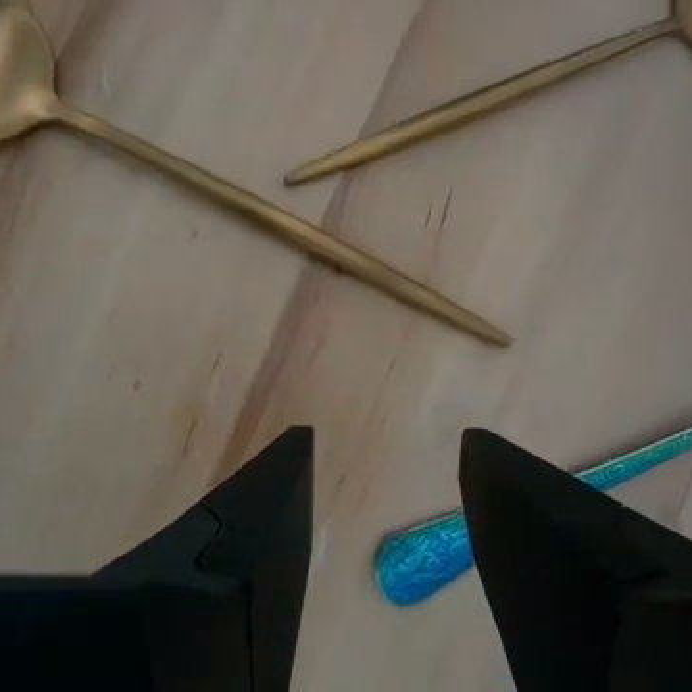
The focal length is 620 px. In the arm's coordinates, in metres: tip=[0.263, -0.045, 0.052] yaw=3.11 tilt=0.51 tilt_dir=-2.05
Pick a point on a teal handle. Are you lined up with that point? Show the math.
Teal handle: at (664, 446)
Spot straight below the gripper: (322, 445)
Gap right in the image ≈ 0.108 m
Gap up in the image ≈ -0.003 m
Image right, in the arm's axes = (cos(yaw), sin(yaw)) = (cos(3.11), sin(3.11)) = (-1.000, 0.032)
Image up, in the arm's axes = (-sin(yaw), cos(yaw)) = (-0.032, -1.000)
Move = gap right × image right + gap up × image up = 0.108 × (-1.000, 0.032) + (-0.003) × (-0.032, -1.000) = (-0.108, 0.006) m
Goal = tip + move = (0.263, -0.045) + (-0.108, 0.006) = (0.155, -0.039) m
Length of the move = √((-0.108)² + 0.006²) = 0.108 m
Lined up (within 0.02 m)? 0.108 ≥ 0.02, so no
